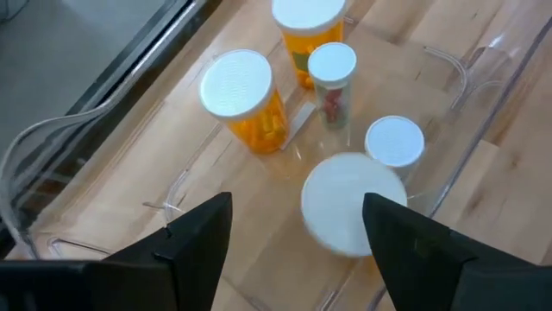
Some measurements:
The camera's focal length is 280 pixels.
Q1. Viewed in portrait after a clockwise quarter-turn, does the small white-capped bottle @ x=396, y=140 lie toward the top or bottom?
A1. bottom

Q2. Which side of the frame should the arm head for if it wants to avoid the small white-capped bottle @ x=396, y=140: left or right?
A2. left

